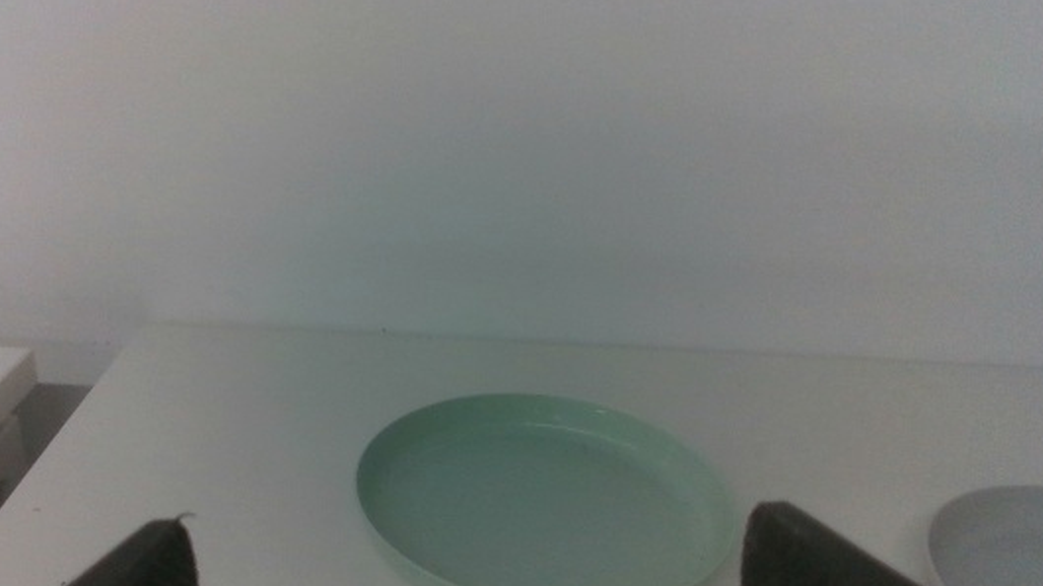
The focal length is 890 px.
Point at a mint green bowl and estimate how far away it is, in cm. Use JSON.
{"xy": [545, 510], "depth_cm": 46.6}
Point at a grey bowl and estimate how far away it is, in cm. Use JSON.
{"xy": [1004, 555], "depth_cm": 44.6}
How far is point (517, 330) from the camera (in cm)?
65.9
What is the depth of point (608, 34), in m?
0.567
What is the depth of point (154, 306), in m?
0.653
